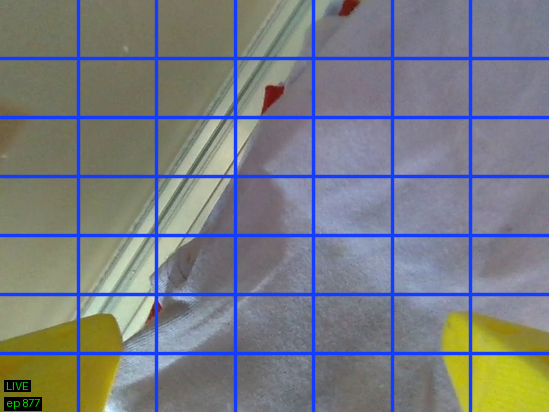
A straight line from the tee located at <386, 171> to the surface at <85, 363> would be 9.8 cm long.
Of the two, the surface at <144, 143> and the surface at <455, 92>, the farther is the surface at <144, 143>.
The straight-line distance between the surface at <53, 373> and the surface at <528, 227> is 13.6 cm.
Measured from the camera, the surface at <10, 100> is 9.5 cm away.
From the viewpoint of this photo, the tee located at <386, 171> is 10.7 cm away.
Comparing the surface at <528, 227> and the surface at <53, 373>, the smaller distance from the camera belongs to the surface at <53, 373>.
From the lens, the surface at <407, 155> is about 10.7 cm away.
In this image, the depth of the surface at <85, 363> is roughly 7.9 cm.
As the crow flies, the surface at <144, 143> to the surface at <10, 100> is 8.5 cm.
